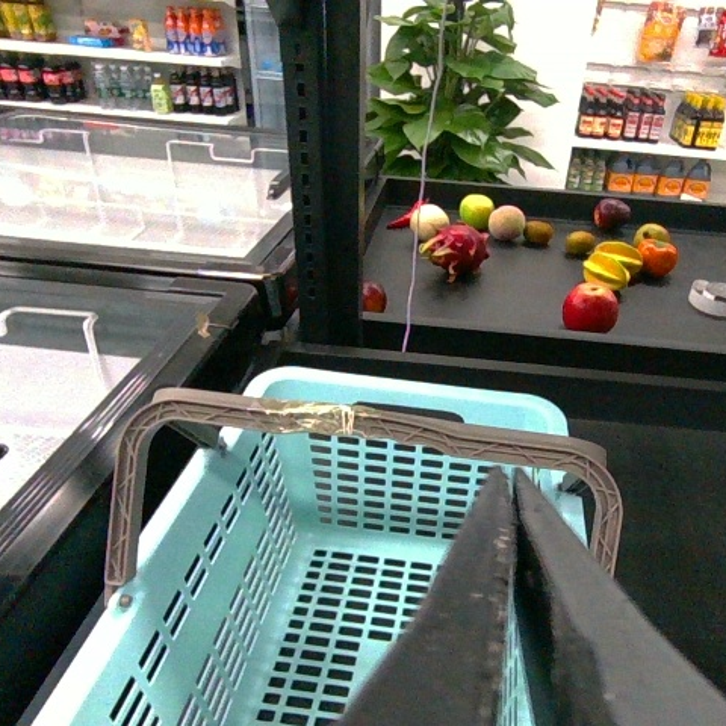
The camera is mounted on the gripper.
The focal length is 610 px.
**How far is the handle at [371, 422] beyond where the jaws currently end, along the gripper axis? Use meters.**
0.200 m.

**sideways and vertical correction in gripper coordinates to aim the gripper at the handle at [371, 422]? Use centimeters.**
5.1 cm to the left, 12.7 cm down.

